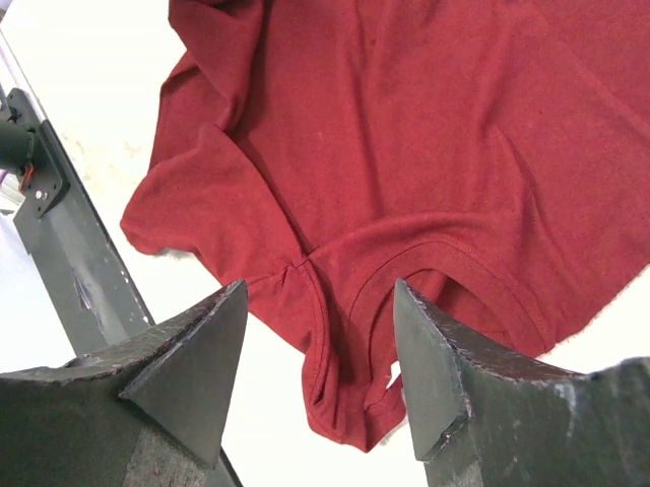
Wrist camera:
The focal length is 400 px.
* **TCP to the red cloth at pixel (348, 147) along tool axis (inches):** 7
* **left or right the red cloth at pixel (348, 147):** right
